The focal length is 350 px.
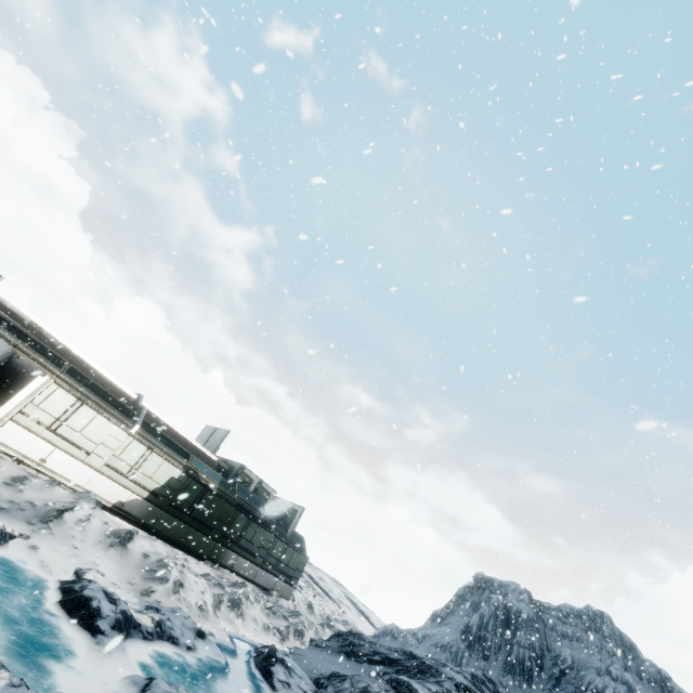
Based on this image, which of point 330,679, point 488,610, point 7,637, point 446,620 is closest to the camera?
point 7,637

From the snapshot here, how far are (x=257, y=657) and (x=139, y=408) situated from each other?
11.7 metres

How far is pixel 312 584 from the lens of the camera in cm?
3912

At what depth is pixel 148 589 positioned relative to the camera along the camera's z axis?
1033cm

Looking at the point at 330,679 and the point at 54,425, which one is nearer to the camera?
the point at 330,679

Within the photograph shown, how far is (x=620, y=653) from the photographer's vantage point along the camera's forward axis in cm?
2775

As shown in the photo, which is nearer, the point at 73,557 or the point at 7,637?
the point at 7,637

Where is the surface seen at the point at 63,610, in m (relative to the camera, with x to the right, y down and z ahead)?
(-5.45, 5.07, 6.67)

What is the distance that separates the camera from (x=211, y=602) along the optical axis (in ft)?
39.9

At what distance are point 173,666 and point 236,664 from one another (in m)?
3.96

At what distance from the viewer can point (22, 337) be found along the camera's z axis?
16.8 metres

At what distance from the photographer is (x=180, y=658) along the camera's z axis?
8.04 metres

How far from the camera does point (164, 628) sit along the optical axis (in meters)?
8.34

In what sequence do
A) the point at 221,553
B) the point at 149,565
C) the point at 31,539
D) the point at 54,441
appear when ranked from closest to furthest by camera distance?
1. the point at 31,539
2. the point at 149,565
3. the point at 54,441
4. the point at 221,553

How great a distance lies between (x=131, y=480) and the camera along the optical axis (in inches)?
600

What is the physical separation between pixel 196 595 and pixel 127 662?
6.14 m

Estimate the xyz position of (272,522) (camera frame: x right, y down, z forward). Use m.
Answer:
(-4.34, 10.29, 20.27)

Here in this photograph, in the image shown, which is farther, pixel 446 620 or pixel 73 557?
pixel 446 620

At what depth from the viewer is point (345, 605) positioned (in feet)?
138

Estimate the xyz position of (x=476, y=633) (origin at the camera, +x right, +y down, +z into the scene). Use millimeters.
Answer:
(10620, 23400, 28203)

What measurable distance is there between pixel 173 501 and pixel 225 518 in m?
3.18

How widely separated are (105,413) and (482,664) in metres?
31.7

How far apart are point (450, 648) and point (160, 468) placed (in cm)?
2771
